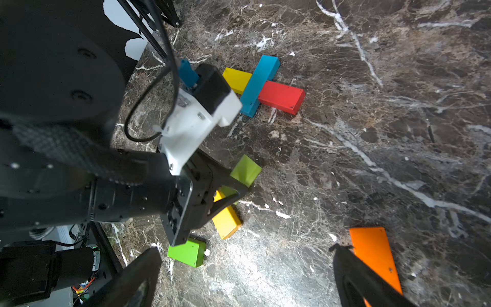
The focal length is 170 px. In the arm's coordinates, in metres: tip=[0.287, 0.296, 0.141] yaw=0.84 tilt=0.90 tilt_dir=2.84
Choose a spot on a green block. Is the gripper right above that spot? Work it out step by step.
Green block: pixel (188, 253)
Where the gripper would land: (293, 238)
Gap right in the image ≈ -0.149 m
Gap up in the image ≈ -0.024 m
Image right, in the arm's axes = (cos(yaw), sin(yaw)) = (cos(0.84), sin(0.84)) = (0.667, 0.745)
Image up, in the arm's axes = (-sin(yaw), cos(yaw)) = (-0.745, 0.667)
Move = gap right × image right + gap up × image up = -0.149 × (0.667, 0.745) + (-0.024) × (-0.745, 0.667) = (-0.082, -0.127) m
Goal = tip + move = (0.287, 0.296) + (-0.082, -0.127) = (0.205, 0.169) m
Length of the move = √((-0.082)² + (-0.127)²) = 0.151 m
Lined up (within 0.02 m)? 0.151 ≥ 0.02, so no
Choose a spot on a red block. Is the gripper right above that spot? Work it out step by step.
Red block: pixel (283, 97)
Where the gripper would land: (293, 238)
Gap right in the image ≈ 0.006 m, ignoring height (the point only appears left of the landing spot because of the viewpoint)
Gap up in the image ≈ 0.168 m
Image right, in the arm's axes = (cos(yaw), sin(yaw)) = (cos(0.84), sin(0.84)) = (0.667, 0.745)
Image up, in the arm's axes = (-sin(yaw), cos(yaw)) = (-0.745, 0.667)
Move = gap right × image right + gap up × image up = 0.006 × (0.667, 0.745) + 0.168 × (-0.745, 0.667) = (-0.121, 0.117) m
Goal = tip + move = (0.287, 0.296) + (-0.121, 0.117) = (0.166, 0.413) m
Length of the move = √((-0.121)² + 0.117²) = 0.168 m
Lined up (within 0.02 m)? 0.168 ≥ 0.02, so no
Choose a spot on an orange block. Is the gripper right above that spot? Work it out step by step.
Orange block: pixel (369, 238)
Where the gripper would land: (293, 238)
Gap right in the image ≈ 0.074 m
Gap up in the image ≈ 0.004 m
Image right, in the arm's axes = (cos(yaw), sin(yaw)) = (cos(0.84), sin(0.84)) = (0.667, 0.745)
Image up, in the arm's axes = (-sin(yaw), cos(yaw)) = (-0.745, 0.667)
Move = gap right × image right + gap up × image up = 0.074 × (0.667, 0.745) + 0.004 × (-0.745, 0.667) = (0.046, 0.058) m
Goal = tip + move = (0.287, 0.296) + (0.046, 0.058) = (0.333, 0.354) m
Length of the move = √(0.046² + 0.058²) = 0.074 m
Lined up (within 0.02 m)? 0.074 ≥ 0.02, so no
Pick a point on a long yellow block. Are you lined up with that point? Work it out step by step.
Long yellow block: pixel (237, 78)
Where the gripper would land: (293, 238)
Gap right in the image ≈ -0.067 m
Gap up in the image ≈ 0.225 m
Image right, in the arm's axes = (cos(yaw), sin(yaw)) = (cos(0.84), sin(0.84)) = (0.667, 0.745)
Image up, in the arm's axes = (-sin(yaw), cos(yaw)) = (-0.745, 0.667)
Move = gap right × image right + gap up × image up = -0.067 × (0.667, 0.745) + 0.225 × (-0.745, 0.667) = (-0.212, 0.100) m
Goal = tip + move = (0.287, 0.296) + (-0.212, 0.100) = (0.075, 0.396) m
Length of the move = √((-0.212)² + 0.100²) = 0.234 m
Lined up (within 0.02 m)? 0.234 ≥ 0.02, so no
